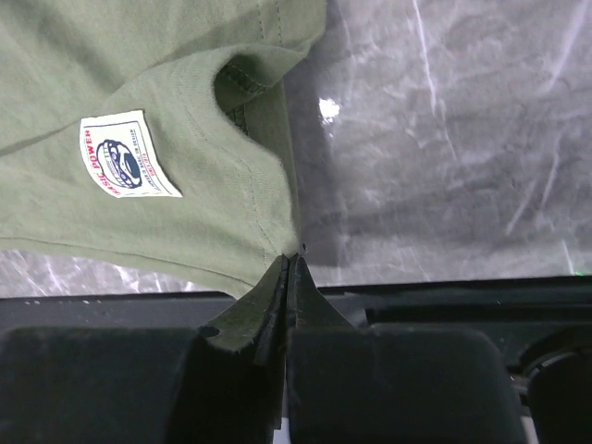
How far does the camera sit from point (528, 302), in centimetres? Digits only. 15.9
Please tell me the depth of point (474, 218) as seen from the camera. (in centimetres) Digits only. 14.4
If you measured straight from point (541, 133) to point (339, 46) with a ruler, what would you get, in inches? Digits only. 2.9
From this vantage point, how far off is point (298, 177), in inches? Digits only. 6.1
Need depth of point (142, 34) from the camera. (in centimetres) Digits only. 13.7
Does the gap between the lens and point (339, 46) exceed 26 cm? No.
